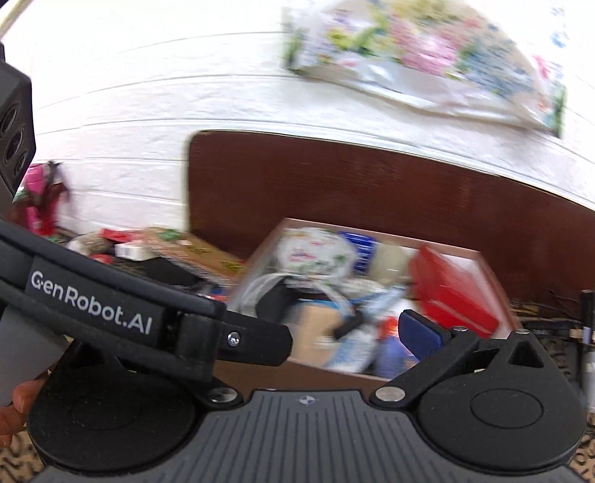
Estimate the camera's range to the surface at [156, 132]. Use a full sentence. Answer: Measured from the camera, the surface at [156, 132] is 0.457 m away.
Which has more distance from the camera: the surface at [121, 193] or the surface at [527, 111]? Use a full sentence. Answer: Of the surface at [527, 111] and the surface at [121, 193], the one with the larger depth is the surface at [121, 193].
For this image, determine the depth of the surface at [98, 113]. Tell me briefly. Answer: The depth at the surface at [98, 113] is 0.462 m.
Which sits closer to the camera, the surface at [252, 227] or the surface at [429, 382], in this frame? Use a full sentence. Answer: Between the surface at [252, 227] and the surface at [429, 382], the lens is nearest to the surface at [429, 382].
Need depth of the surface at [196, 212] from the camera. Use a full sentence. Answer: The photo places the surface at [196, 212] at a depth of 0.485 m.
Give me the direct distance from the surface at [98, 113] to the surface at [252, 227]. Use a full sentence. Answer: In the real scene, the surface at [98, 113] and the surface at [252, 227] are separated by 0.441 m, point to point.
